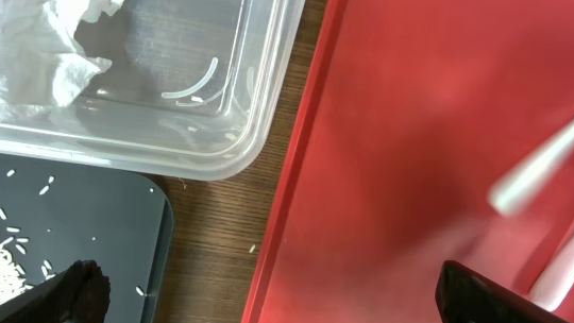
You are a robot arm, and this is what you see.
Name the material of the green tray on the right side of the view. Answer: The tray on the right is red, not green, and it looks like smooth plastic.
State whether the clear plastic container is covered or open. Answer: The clear container is open, with no lid on it.
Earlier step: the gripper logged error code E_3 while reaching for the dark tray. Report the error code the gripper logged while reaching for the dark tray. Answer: The gripper logged error code E_3.
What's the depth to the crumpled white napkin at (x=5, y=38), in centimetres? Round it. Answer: 17 cm.
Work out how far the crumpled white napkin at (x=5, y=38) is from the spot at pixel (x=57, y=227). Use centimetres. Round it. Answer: 11 cm.
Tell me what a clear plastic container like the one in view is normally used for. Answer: Storing food or small items
